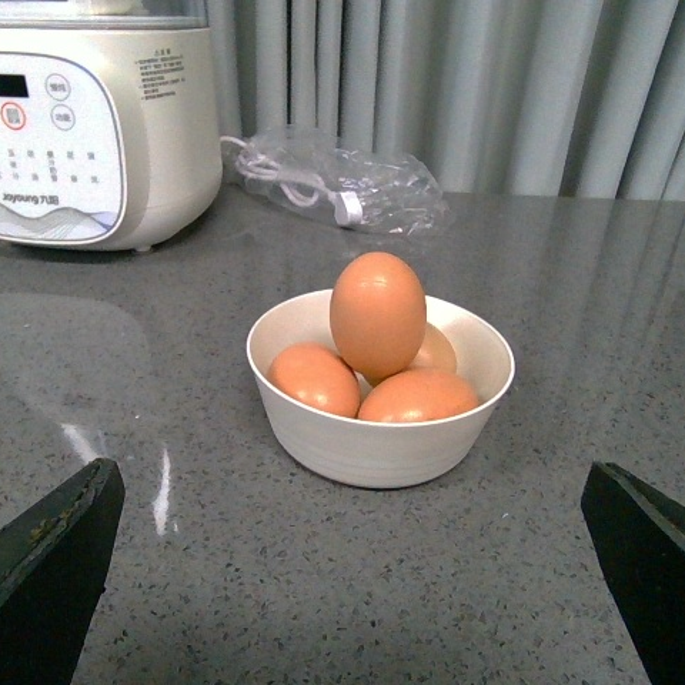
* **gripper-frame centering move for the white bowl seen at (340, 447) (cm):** right: 1, down: 8
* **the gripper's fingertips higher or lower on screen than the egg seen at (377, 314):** lower
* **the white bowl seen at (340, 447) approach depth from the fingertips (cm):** 10
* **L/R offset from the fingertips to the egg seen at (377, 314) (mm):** right: 25
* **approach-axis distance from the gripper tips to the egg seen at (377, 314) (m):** 0.13
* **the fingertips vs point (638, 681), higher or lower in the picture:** higher
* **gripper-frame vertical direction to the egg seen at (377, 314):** down
